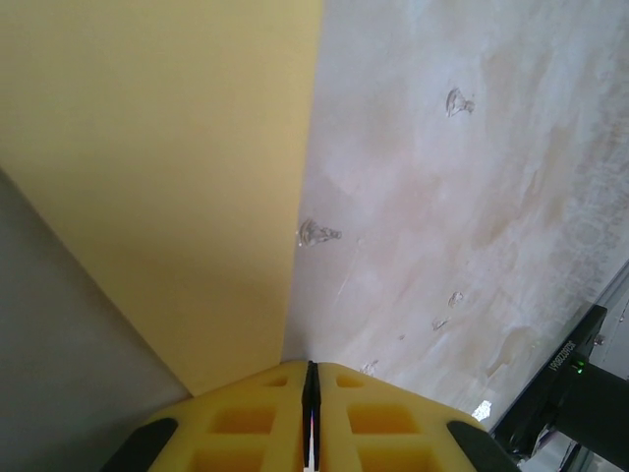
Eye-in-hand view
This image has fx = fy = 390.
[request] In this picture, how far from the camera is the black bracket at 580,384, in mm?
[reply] 301 mm
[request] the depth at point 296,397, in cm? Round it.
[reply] 7 cm
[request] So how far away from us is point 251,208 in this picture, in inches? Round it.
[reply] 3 in
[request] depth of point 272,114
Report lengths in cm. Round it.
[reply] 6 cm
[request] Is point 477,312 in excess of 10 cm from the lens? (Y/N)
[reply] Y
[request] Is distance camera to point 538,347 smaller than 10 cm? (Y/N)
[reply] N
